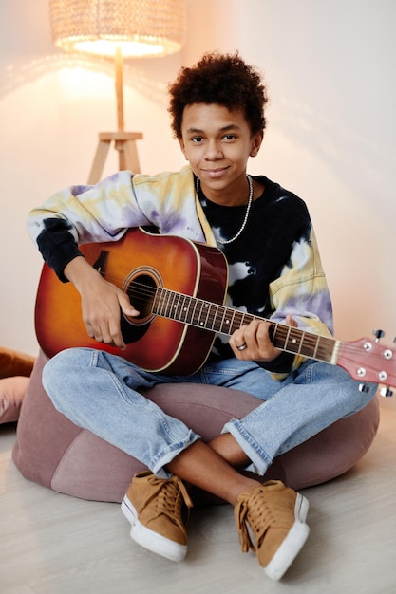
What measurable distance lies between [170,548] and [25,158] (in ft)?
6.00

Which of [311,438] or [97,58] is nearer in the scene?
[311,438]

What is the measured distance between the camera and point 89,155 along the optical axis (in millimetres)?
2926

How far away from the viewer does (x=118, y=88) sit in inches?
102

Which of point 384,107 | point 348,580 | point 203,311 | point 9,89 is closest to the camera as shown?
point 348,580

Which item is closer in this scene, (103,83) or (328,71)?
(328,71)

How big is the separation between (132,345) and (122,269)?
0.18 metres

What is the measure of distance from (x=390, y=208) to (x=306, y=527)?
4.05 feet

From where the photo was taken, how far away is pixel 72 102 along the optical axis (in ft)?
9.36

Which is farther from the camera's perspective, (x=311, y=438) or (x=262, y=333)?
(x=311, y=438)

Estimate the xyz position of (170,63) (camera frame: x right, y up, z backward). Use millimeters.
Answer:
(-111, 940, -3021)

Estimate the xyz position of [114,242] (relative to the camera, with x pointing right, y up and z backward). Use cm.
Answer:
(-20, 13, -177)

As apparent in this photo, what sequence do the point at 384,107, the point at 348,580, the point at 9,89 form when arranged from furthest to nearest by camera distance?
1. the point at 9,89
2. the point at 384,107
3. the point at 348,580

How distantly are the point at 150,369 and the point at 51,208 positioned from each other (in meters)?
0.46

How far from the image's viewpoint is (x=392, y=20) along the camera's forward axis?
218cm

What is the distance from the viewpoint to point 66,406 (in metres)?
1.55

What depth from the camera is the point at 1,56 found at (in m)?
2.66

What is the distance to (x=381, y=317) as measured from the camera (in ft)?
7.73

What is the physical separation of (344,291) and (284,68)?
2.53 feet

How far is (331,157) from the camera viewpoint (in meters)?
2.41

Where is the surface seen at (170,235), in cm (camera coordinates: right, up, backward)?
(-6, 14, -169)

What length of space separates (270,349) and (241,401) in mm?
278

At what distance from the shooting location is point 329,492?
1.66 metres
